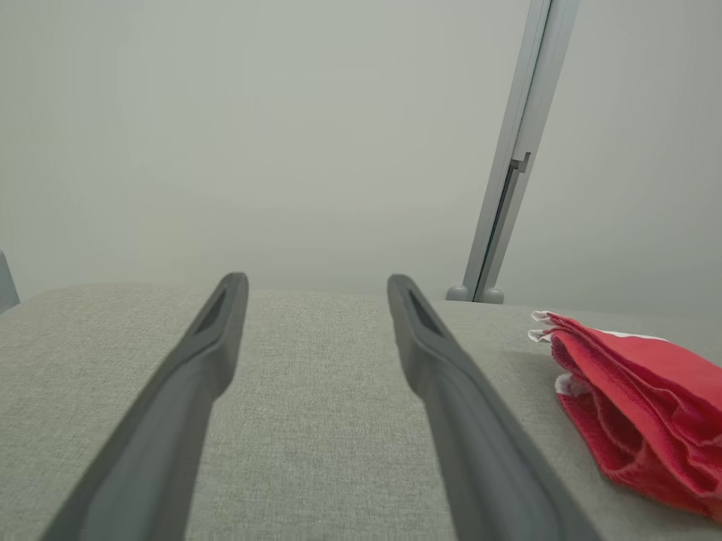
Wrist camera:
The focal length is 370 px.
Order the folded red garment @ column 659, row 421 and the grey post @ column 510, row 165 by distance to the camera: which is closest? The closer one is the folded red garment.
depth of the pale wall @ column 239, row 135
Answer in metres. Approximately 0.610 m.
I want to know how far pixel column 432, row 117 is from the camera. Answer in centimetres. Close to 60.7 cm.
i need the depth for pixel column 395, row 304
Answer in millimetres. That's 98 mm.
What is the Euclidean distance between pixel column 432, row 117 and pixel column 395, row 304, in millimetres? It's about 582 mm.
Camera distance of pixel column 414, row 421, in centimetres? Estimated at 25.9 cm.
